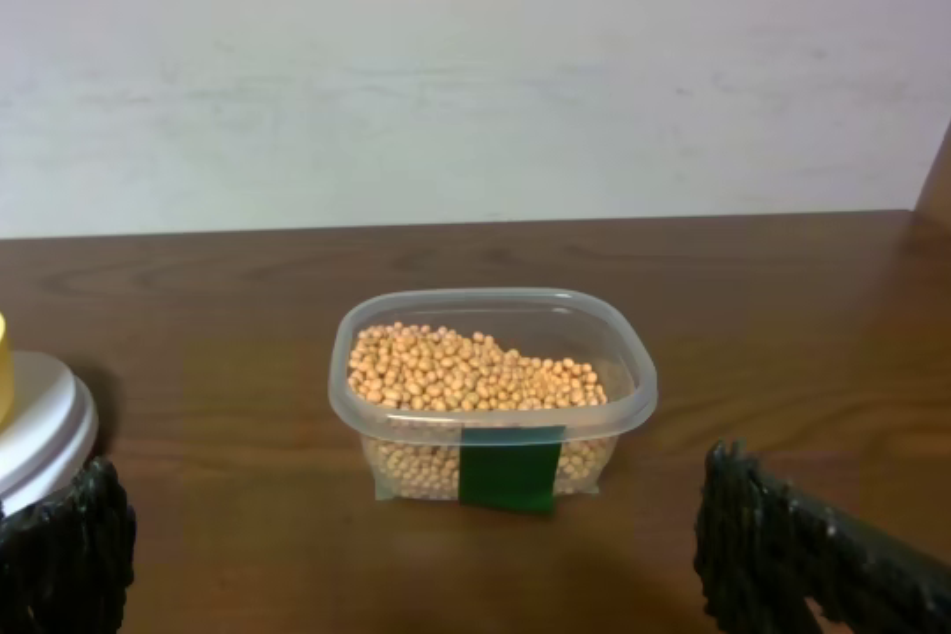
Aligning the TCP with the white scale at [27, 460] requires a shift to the left.
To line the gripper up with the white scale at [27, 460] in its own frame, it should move 0.189 metres left and 0.113 metres down.
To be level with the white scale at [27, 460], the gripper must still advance 0.154 metres.
